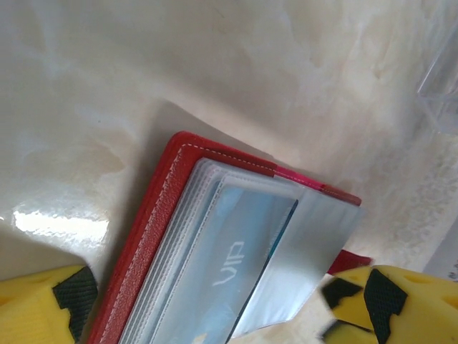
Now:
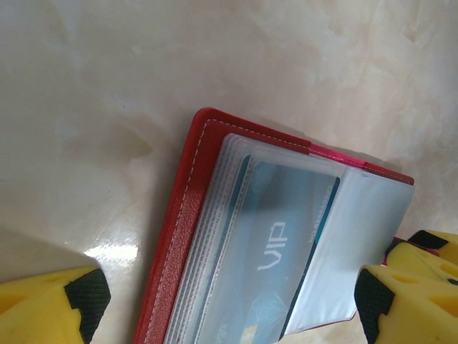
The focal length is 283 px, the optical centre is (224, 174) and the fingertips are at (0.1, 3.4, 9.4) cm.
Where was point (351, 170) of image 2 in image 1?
[308, 192]
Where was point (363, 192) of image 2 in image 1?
[317, 212]
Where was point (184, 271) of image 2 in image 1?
[142, 287]
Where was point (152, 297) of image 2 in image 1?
[107, 314]
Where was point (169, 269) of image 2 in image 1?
[127, 285]
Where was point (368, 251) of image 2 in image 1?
[314, 265]
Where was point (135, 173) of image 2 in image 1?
[104, 189]
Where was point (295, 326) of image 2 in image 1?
[241, 331]
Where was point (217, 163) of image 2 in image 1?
[187, 186]
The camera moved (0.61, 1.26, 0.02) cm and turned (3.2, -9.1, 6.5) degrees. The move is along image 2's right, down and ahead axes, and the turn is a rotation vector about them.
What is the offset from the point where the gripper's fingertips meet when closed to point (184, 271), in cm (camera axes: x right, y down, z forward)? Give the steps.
In image 1: (142, 287)
Lens distortion: small
With the camera's turn undone = (142, 287) rotated by (-3.2, 9.1, -6.5) degrees = (201, 308)
Parallax in y = 308 - 271 = 37 px
Pixels from centre = 308 - 174 = 134 px
Depth = (focal length * move down - pixels from centre * move ahead) / parallax = (283 * 1.26 - 134 * 0.02) / 37 = (356.58 - 2.68) / 37 = 353.9 / 37 = 9.6 cm
Right of the camera = (x - centre x) * depth / focal length = (184 - 224) * 9.6 / 283 = -1.4 cm
Down from the camera = (y - centre y) * depth / focal length = (271 - 174) * 9.6 / 283 = 3.3 cm
Offset = (right, down, depth) - fingertips = (-1.4, 3.3, 9.6) - (0.1, 3.4, 9.4) = (-1.5, -0.1, 0.2) cm
Would closing now pinch that exact spot? yes
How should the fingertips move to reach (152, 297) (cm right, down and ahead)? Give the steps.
In image 1: (107, 314)
Lens distortion: small
With the camera's turn undone = (107, 314) rotated by (-3.2, 9.1, -6.5) degrees = (171, 337)
Parallax in y = 337 - 297 = 40 px
Pixels from centre = 337 - 174 = 163 px
Depth = (focal length * move down - pixels from centre * move ahead) / parallax = (283 * 1.26 - 163 * 0.02) / 40 = (356.58 - 3.26) / 40 = 353.32 / 40 = 8.8 cm
Right of the camera = (x - centre x) * depth / focal length = (152 - 224) * 8.8 / 283 = -2.2 cm
Down from the camera = (y - centre y) * depth / focal length = (297 - 174) * 8.8 / 283 = 3.8 cm
Offset = (right, down, depth) - fingertips = (-2.2, 3.8, 8.8) - (0.1, 3.4, 9.4) = (-2.3, 0.4, -0.6) cm
Would closing now pinch that exact spot? maybe
